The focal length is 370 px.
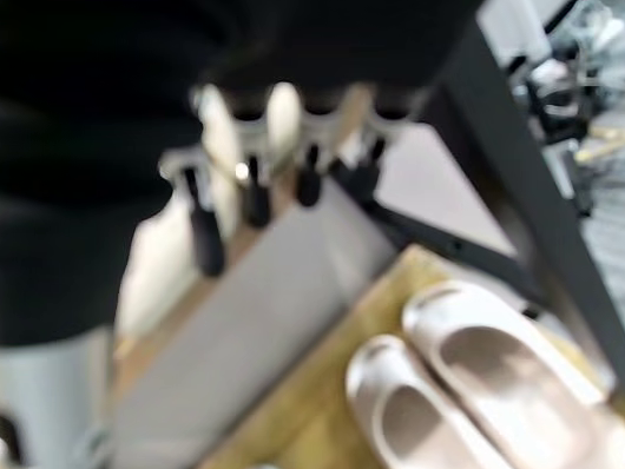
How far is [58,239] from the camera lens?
57mm

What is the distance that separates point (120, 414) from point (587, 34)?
1.59 m

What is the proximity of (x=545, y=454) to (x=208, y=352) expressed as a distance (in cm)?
41.9

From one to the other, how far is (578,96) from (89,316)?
4.420ft

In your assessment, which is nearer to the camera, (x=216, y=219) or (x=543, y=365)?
(x=216, y=219)

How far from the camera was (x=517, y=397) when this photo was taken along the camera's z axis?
352 millimetres

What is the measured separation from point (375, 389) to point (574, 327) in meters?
0.22

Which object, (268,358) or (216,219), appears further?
(268,358)

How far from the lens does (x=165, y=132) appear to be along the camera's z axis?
0.204 feet

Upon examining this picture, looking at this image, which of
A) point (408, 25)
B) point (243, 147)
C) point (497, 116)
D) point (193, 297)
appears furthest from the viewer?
point (193, 297)

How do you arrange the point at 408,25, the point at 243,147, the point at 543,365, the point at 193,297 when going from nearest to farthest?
the point at 408,25
the point at 243,147
the point at 193,297
the point at 543,365

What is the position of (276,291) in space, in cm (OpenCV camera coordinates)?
(-5.3, 8.5, 54.1)

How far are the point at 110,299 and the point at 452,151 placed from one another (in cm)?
15.6

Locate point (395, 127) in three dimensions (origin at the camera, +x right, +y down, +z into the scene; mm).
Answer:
(27, -34, 126)

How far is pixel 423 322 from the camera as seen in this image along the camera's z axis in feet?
1.46

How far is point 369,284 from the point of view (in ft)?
1.81

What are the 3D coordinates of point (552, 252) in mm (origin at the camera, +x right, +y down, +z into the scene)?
(126, 10, 202)

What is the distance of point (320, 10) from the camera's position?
0.07 metres

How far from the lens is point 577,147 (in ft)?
3.29

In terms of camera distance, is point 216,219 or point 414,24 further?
point 216,219

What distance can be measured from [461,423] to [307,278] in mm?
271

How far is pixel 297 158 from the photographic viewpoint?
153 mm

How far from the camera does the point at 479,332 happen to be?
1.333ft
